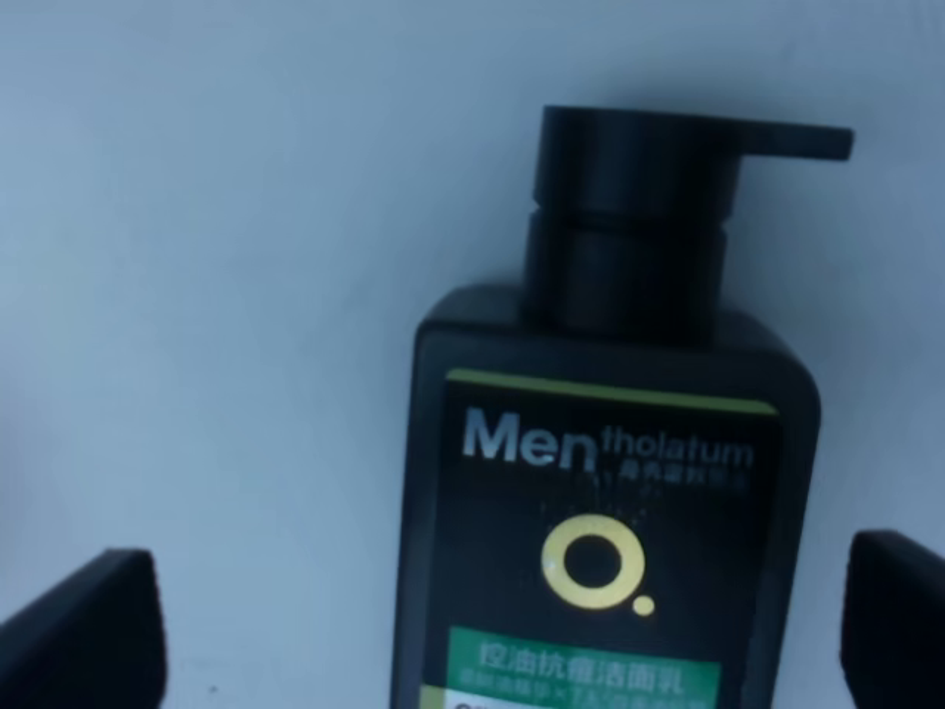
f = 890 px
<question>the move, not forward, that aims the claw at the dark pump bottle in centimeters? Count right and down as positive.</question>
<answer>(1.8, -0.6)</answer>
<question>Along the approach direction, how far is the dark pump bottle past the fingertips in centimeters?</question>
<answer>3.0</answer>
